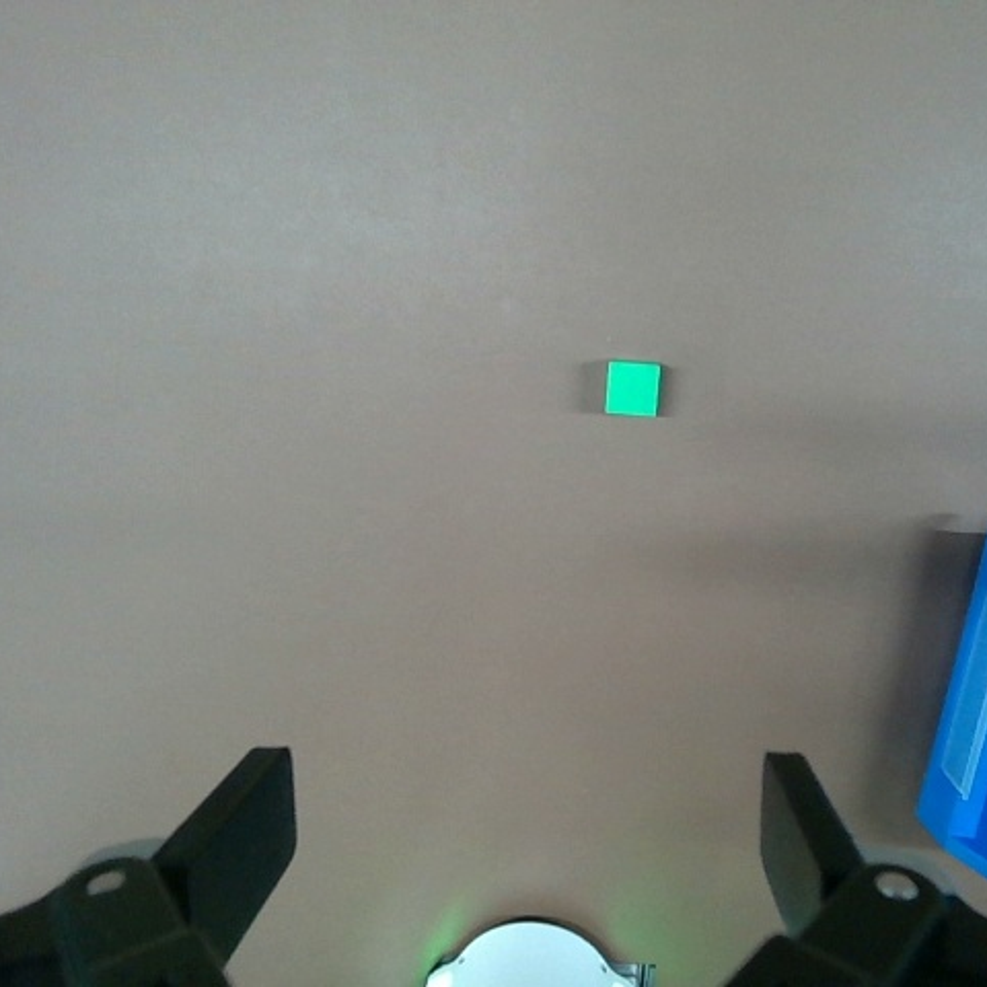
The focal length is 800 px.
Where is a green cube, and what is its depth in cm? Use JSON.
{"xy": [630, 381], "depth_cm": 55.3}
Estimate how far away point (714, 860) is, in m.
0.672
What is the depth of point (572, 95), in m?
0.538
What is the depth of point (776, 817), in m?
0.141
